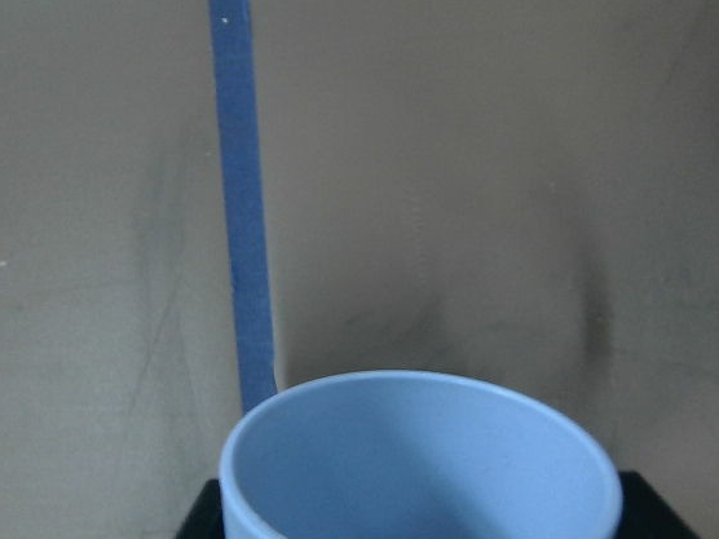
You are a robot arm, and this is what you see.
### Estimate depth: point <345, 331>. Use centimetres. Digits only.
16.3

### Quick check: how far is point <371, 332> from point <530, 79> in centimetres? Digits only.
7.8

### quick q: point <124, 354> under 7.8 centimetres from the cam?
no

### Does point <177, 21> sit beyond the 10 centimetres mark from the camera?
yes

### Find the distance between point <530, 79> and the camera. Use centimetres. Digits only.
15.2

### If you stretched a string from point <177, 21> straight to point <345, 331>, how long would it be in centimetres? Digits only.
9.0

### Camera-to-point <20, 63> range in centimetres? Digits only.
15.5

